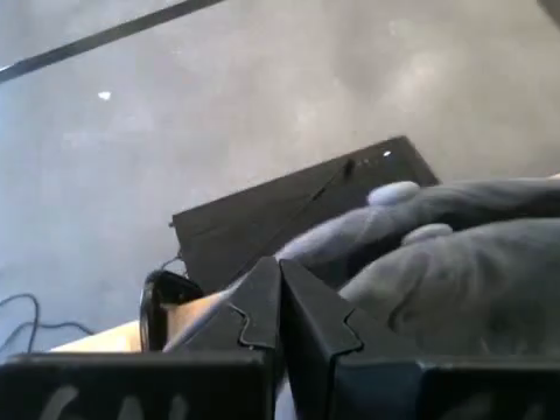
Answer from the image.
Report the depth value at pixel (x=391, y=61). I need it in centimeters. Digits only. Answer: 136.5
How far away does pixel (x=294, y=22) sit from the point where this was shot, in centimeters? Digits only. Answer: 145.7
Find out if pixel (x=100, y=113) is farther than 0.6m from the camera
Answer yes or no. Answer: Yes.
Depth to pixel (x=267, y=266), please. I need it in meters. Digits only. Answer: 0.097
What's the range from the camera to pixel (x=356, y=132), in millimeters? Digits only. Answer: 1284
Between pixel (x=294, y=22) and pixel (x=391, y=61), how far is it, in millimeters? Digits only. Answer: 399
